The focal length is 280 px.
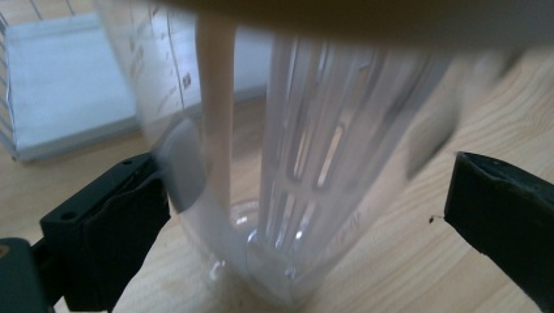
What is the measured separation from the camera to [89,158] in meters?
0.18

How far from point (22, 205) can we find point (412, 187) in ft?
0.79

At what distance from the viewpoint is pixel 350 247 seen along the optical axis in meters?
0.16

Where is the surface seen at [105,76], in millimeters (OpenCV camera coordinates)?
(-134, -63, 219)

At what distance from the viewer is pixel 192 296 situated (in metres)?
0.14

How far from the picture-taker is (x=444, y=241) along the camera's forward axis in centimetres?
17.0

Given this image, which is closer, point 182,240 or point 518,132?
point 182,240

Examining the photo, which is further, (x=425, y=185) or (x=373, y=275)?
(x=425, y=185)

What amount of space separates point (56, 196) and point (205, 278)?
102 mm

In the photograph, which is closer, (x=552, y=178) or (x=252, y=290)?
(x=252, y=290)

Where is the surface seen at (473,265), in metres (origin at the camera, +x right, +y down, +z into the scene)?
(0.114, 0.063, 0.163)

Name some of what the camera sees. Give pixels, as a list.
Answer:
- pale straw [217,111]
- cup [281,162]

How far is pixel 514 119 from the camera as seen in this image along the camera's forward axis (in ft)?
0.85

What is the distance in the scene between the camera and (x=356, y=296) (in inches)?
5.78

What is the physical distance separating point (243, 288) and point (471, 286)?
125 millimetres

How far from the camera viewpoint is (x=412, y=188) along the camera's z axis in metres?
0.19

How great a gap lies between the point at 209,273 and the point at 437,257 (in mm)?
129

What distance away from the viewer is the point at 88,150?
0.19 m
